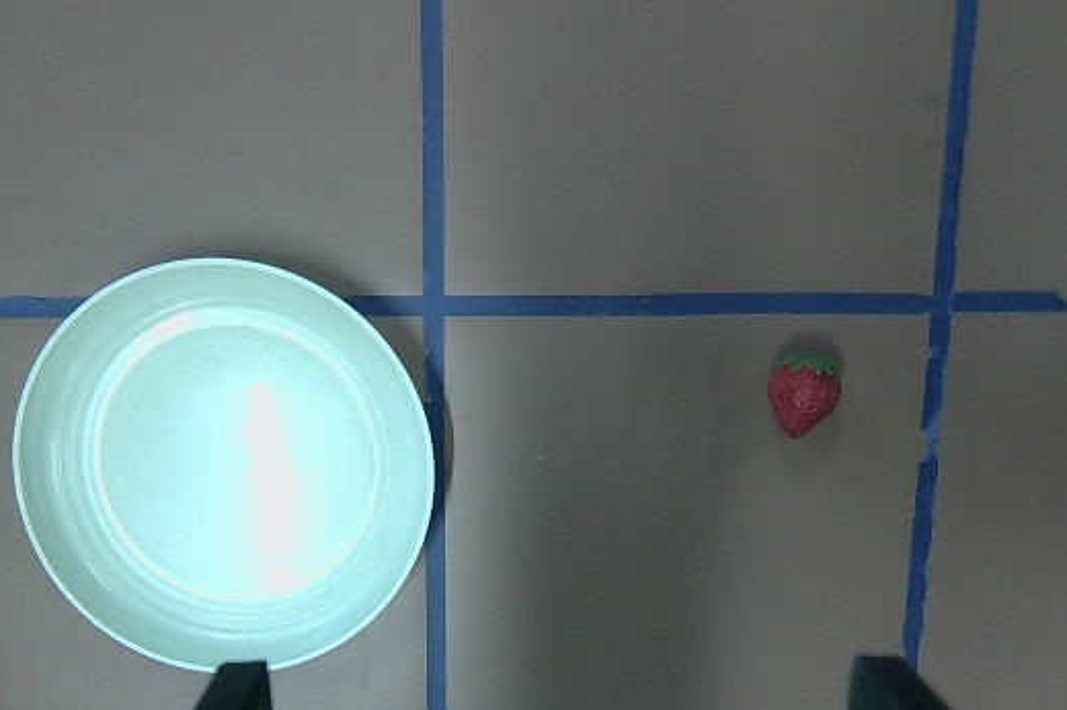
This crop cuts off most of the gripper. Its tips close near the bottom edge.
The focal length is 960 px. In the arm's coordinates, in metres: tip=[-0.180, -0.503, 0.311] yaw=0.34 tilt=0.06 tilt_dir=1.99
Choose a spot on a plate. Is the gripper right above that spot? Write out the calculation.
Plate: at (222, 460)
Going straight down, the gripper lands at: (530, 440)
Gap right in the image ~ -0.150 m
Gap up in the image ~ -0.006 m
Image right, in the arm's axes = (cos(yaw), sin(yaw)) = (cos(0.34), sin(0.34)) = (0.943, 0.333)
Image up, in the arm's axes = (-sin(yaw), cos(yaw)) = (-0.333, 0.943)
Move = gap right * image right + gap up * image up = -0.150 * (0.943, 0.333) + (-0.006) * (-0.333, 0.943) = (-0.139, -0.056) m
Goal = tip + move = (-0.180, -0.503) + (-0.139, -0.056) = (-0.319, -0.559) m
Length of the move = sqrt((-0.139)**2 + (-0.056)**2) = 0.150 m
Lined up (within 0.02 m)? 0.150 >= 0.02, so no
